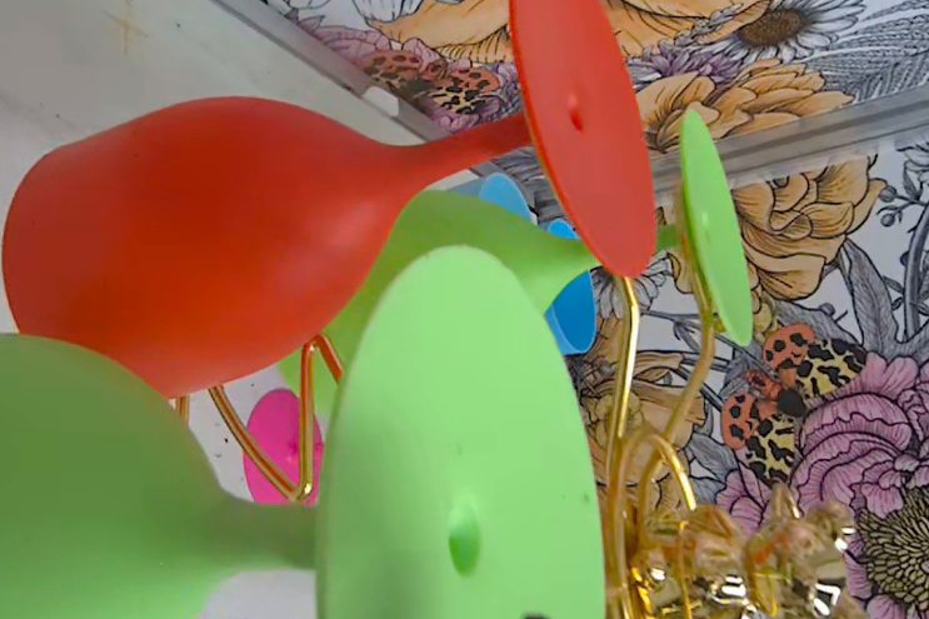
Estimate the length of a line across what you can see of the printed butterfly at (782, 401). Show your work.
Real span: about 13.9 cm
Edge pixels: (744, 460), (823, 338)
Apparent span = sqrt((823 - 744)^2 + (460 - 338)^2) = 145 px
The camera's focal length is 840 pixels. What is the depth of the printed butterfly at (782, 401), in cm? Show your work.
Depth = focal length * real span / apparent span = 840 * 13.9 / 145 = 80.5 cm
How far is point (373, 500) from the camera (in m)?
0.099
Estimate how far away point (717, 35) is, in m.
0.722
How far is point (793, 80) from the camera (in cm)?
80.3
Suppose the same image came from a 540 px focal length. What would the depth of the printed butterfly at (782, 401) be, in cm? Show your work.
Depth = focal length * real span / apparent span = 540 * 13.9 / 145 = 51.8 cm
